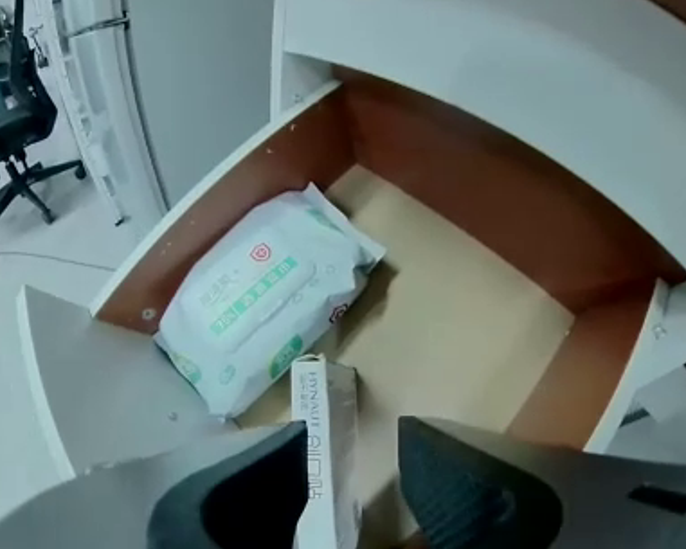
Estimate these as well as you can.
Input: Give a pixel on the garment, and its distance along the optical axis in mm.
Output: not in this picture
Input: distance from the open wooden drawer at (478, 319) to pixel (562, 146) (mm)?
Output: 163 millimeters
